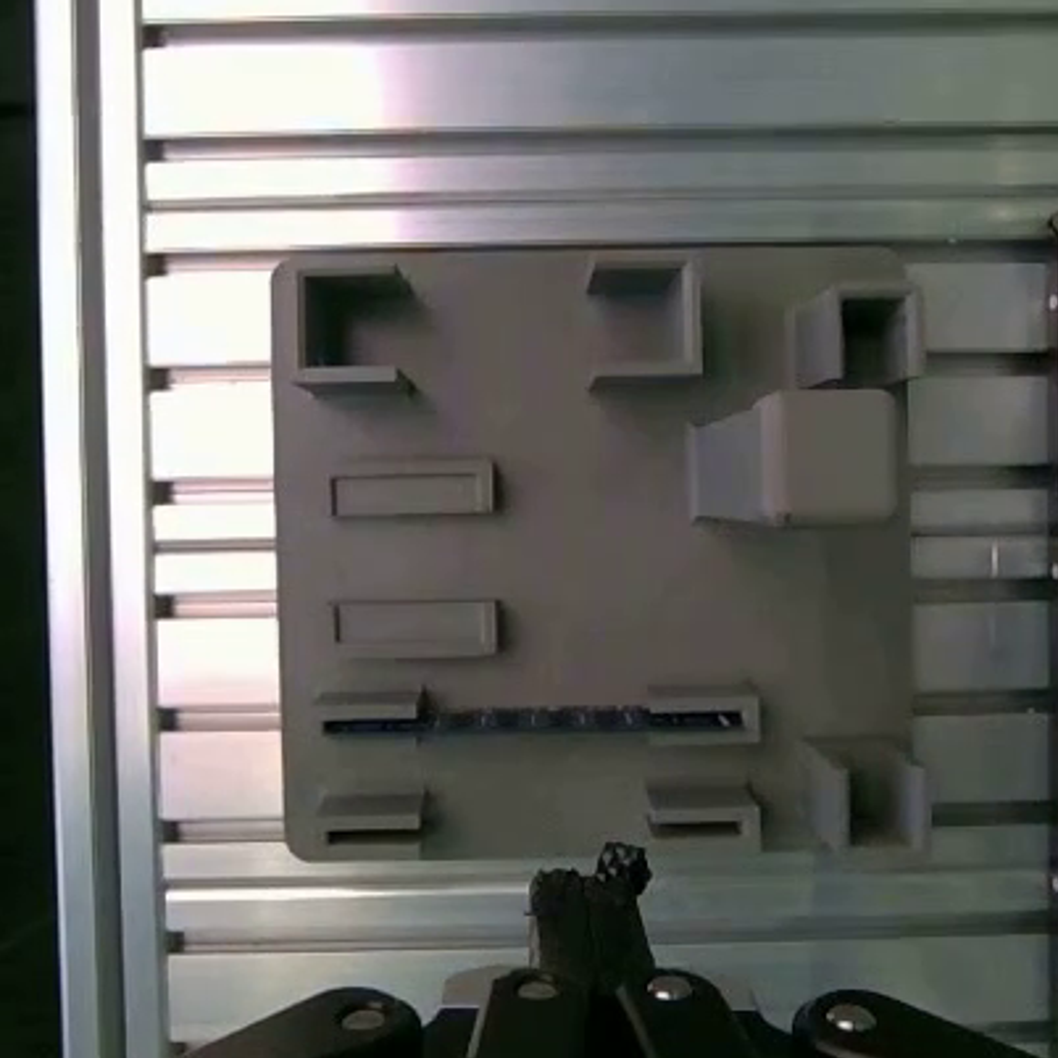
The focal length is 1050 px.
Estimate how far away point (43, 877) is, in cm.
118.1
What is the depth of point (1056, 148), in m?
0.362
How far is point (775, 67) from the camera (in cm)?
36.0
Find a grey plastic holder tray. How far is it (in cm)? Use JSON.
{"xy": [601, 588], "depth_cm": 35.6}
